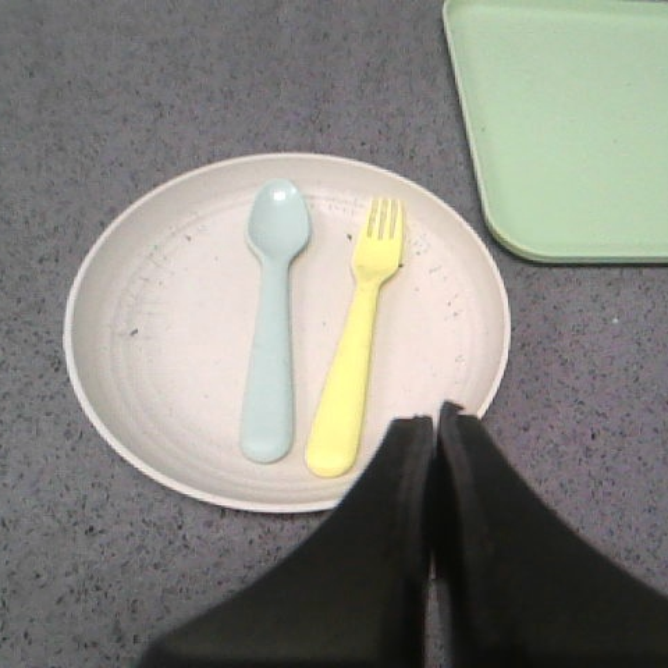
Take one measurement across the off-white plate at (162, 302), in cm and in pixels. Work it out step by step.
True size ≈ 19.6 cm
Opposite edges: (102, 434), (456, 215)
Apparent size = √((456 - 102)² + (434 - 215)²) = 416 px
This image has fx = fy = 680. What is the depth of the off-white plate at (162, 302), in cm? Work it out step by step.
Distance = focal length × true size / apparent size = 680 × 19.6 / 416 = 32.0 cm
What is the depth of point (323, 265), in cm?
36.6
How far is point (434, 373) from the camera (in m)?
0.335
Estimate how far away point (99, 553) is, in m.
0.266
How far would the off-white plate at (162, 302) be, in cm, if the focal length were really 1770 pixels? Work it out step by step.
Distance = focal length × true size / apparent size = 1770 × 19.6 / 416 = 83.4 cm
